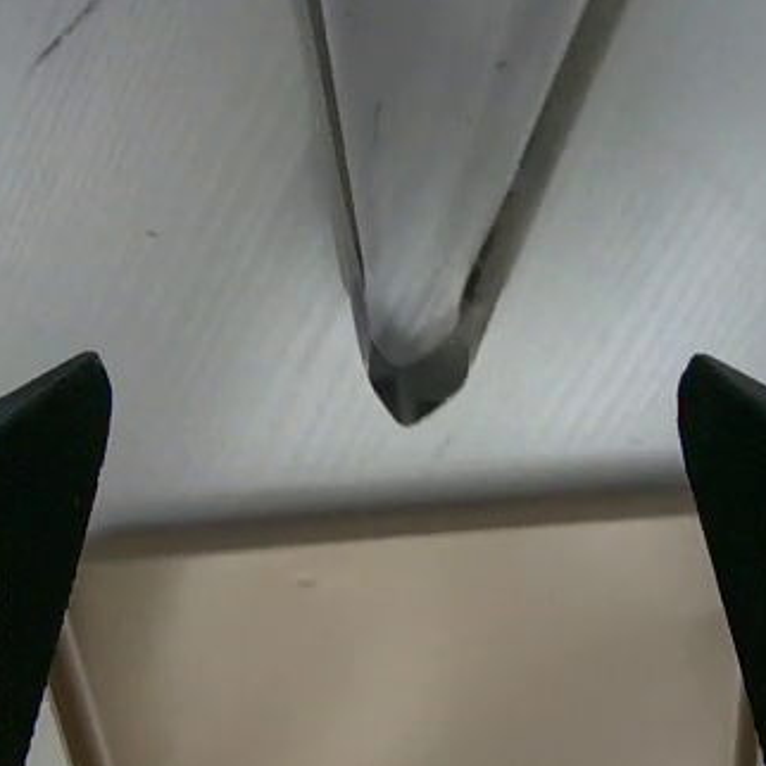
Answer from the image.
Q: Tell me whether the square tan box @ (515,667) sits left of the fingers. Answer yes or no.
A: No.
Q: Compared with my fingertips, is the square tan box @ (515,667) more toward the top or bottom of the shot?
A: The square tan box @ (515,667) is closer to the bottom edge than the fingertips.
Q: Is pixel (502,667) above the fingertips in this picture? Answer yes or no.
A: No.
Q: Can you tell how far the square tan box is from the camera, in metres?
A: About 0.253 m from the camera.
